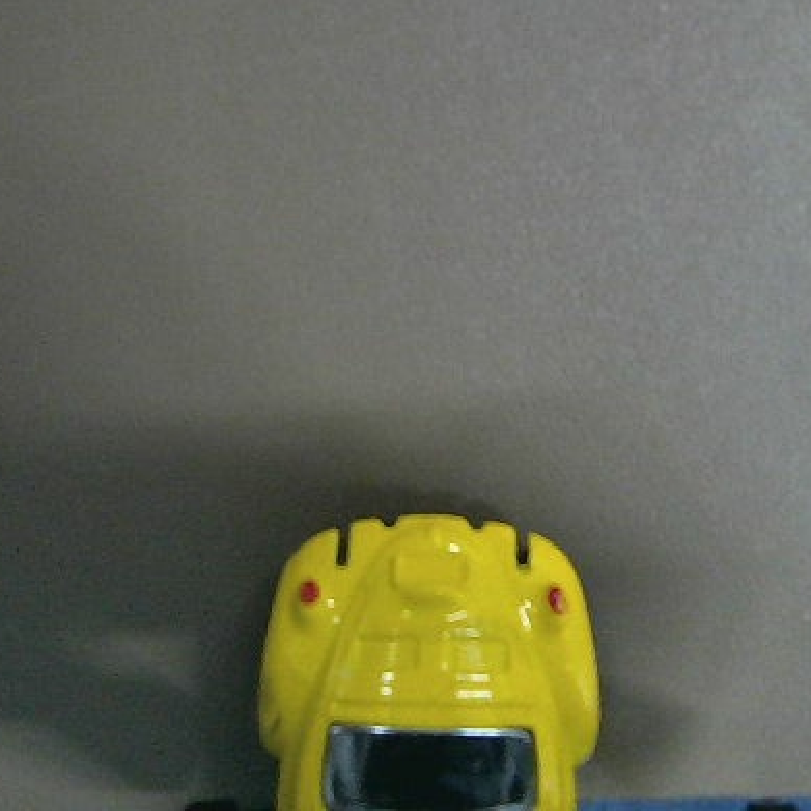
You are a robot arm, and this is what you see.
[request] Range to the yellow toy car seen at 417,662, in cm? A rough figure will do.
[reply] About 12 cm.
